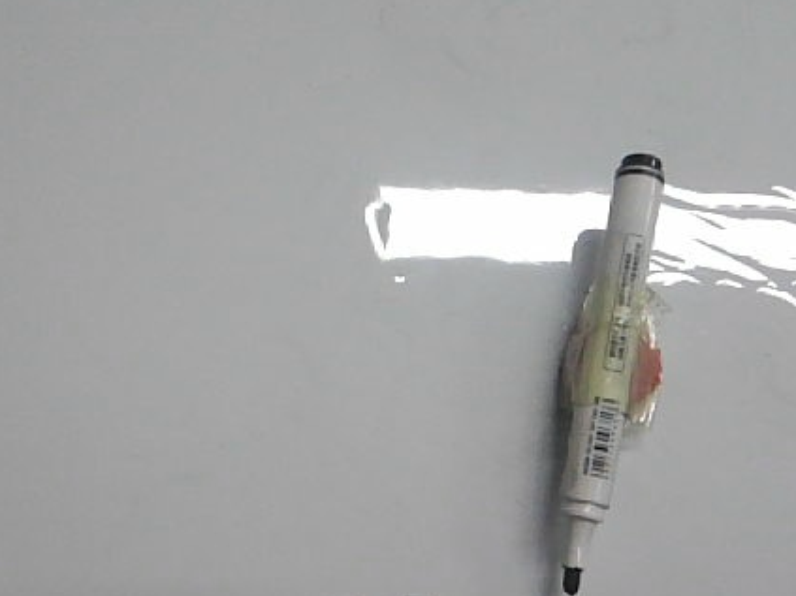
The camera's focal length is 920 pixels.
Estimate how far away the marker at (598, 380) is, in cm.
28.7
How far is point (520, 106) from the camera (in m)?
0.329
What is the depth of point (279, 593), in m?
0.276
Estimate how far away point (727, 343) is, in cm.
31.0
